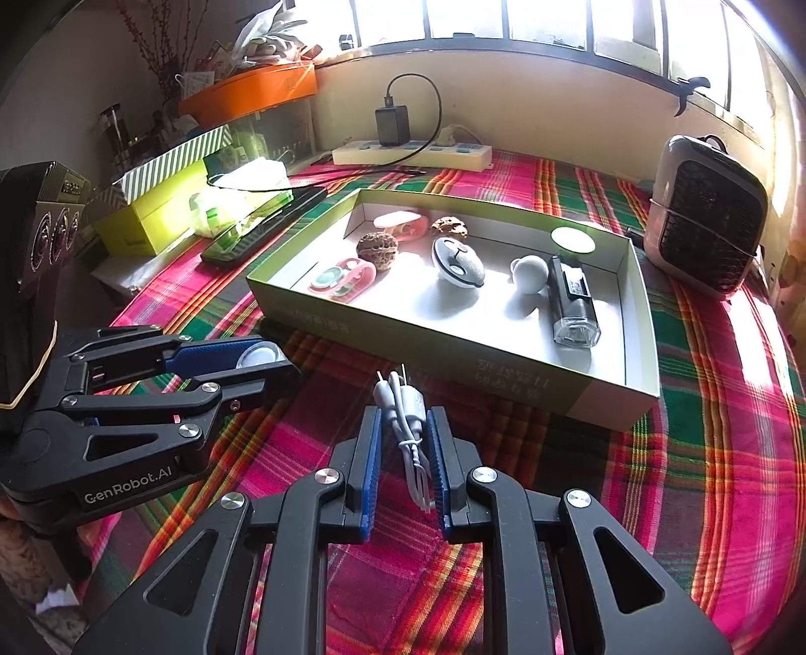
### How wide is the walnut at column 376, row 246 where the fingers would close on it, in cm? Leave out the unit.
2.8

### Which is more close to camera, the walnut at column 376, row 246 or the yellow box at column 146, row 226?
walnut

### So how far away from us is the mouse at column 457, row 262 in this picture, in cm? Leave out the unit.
19.7

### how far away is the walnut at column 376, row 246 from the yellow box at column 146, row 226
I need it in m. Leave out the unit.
0.363

